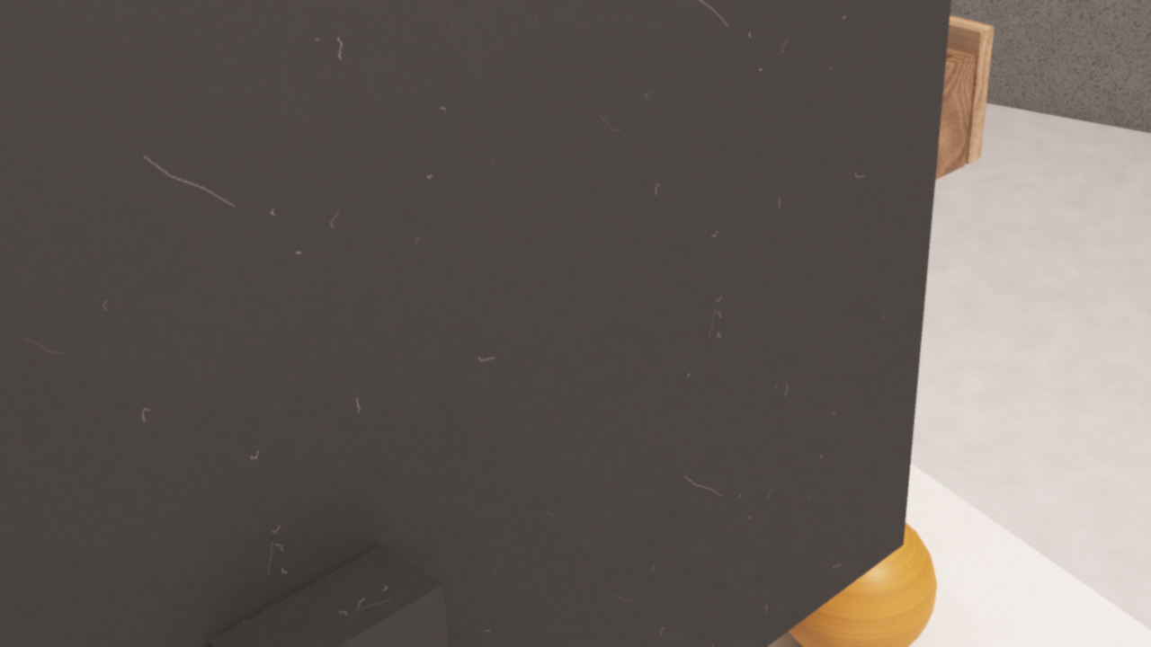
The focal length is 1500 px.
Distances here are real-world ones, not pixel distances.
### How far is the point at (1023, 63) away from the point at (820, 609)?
I get 3089 mm.

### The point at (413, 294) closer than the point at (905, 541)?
Yes.

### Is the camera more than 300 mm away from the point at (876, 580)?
Yes.

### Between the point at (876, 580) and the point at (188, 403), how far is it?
Straight line: 453 mm.

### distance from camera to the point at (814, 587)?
Its depth is about 584 mm.

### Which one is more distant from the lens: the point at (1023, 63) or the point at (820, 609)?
The point at (1023, 63) is more distant.

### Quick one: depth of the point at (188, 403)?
Maybe 346 mm.

